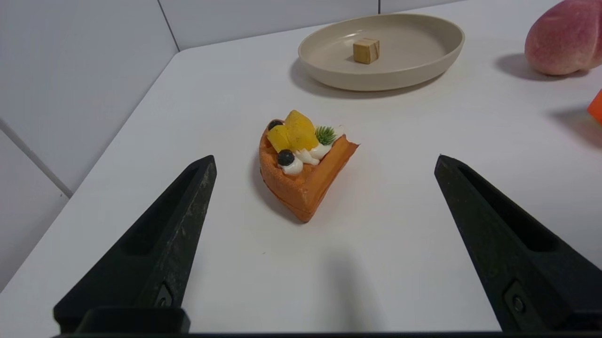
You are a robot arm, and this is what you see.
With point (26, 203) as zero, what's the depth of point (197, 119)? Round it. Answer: 12 cm
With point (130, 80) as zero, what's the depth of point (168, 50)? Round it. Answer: 12 cm
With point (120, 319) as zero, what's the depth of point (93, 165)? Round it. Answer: 29 cm
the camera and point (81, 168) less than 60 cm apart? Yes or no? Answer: yes
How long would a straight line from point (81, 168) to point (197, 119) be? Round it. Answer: 14 cm
